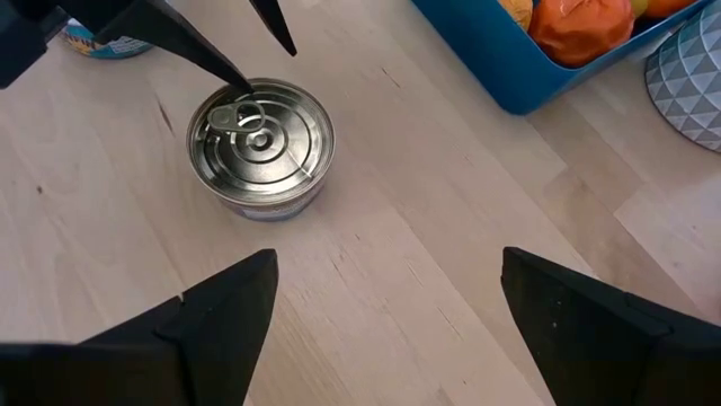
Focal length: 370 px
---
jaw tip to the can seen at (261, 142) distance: 13.5cm
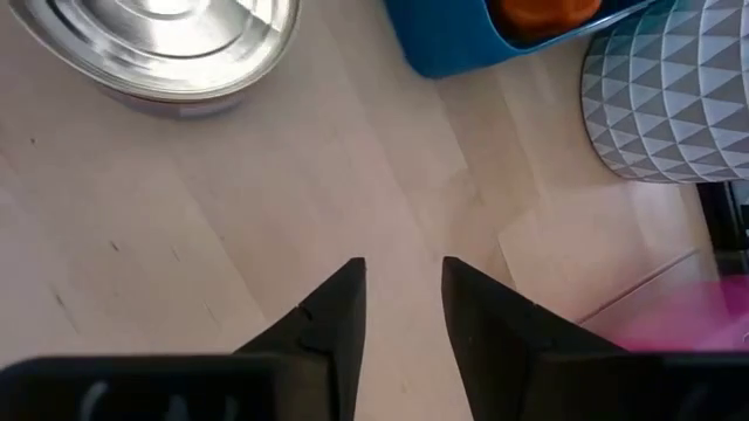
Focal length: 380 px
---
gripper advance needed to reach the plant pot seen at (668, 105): 14.0cm
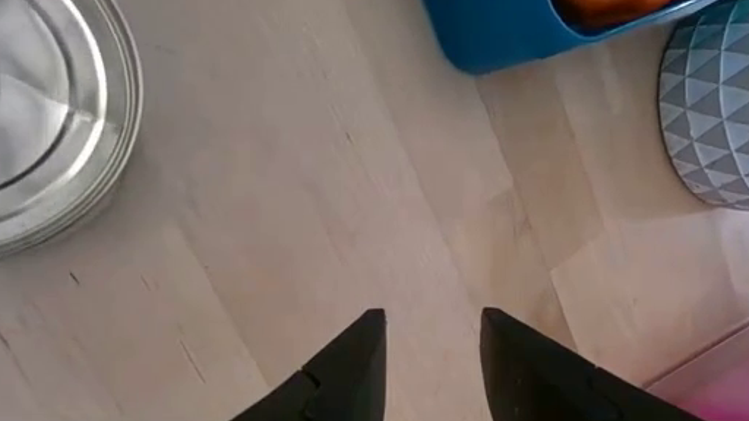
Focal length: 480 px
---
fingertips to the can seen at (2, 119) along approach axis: 4.6cm
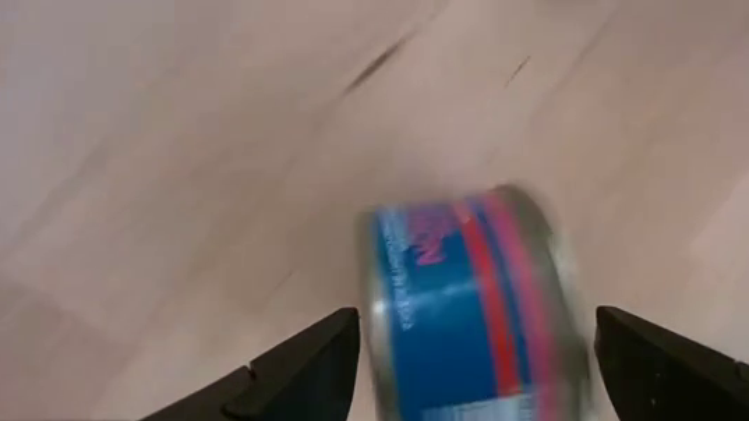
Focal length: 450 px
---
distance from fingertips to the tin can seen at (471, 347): 1.0cm
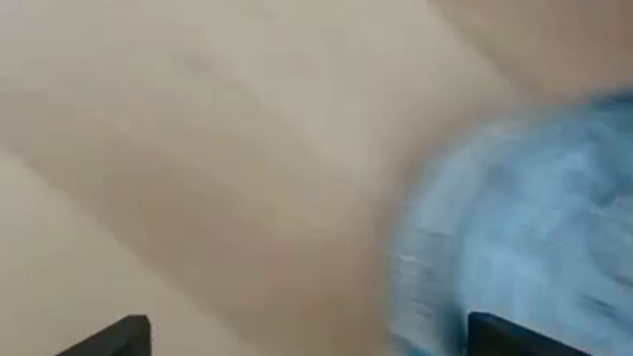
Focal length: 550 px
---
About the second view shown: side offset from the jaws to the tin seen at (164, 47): Left 9.7cm
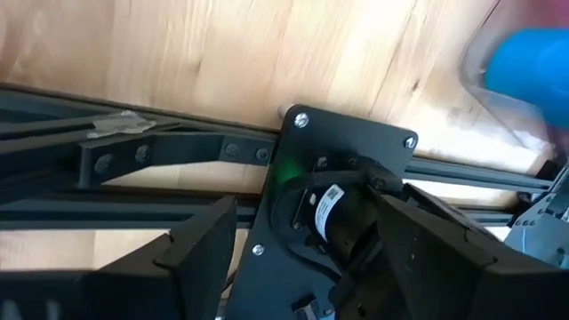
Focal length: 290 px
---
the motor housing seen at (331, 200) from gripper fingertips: 8.0cm
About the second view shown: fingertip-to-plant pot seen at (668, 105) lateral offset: Right 16.9cm
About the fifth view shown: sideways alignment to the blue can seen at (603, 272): Right 7.4cm
